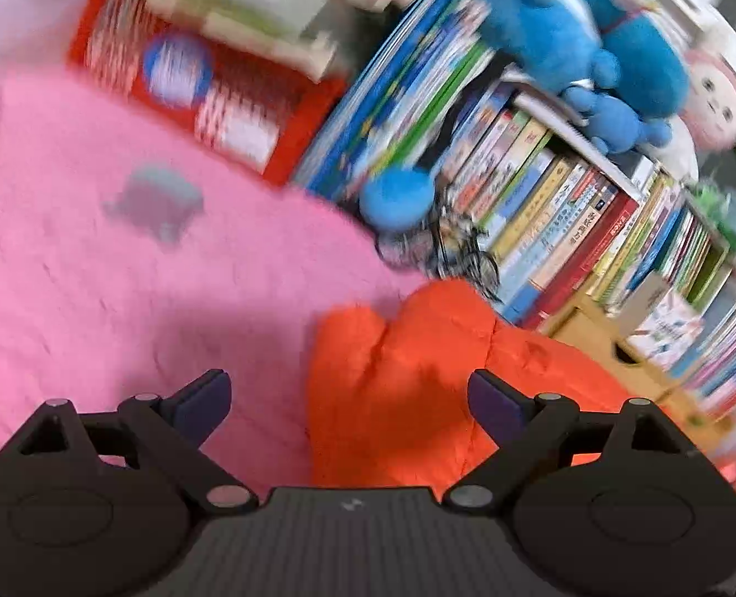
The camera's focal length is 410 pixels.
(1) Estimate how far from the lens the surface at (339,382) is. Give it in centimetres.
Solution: 20.1
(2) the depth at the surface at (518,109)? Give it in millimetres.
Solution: 400
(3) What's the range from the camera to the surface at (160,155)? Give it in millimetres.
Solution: 341
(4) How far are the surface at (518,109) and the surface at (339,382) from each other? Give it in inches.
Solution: 14.4
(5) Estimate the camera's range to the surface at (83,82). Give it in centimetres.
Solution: 36.0
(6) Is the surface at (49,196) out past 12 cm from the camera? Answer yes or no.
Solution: yes
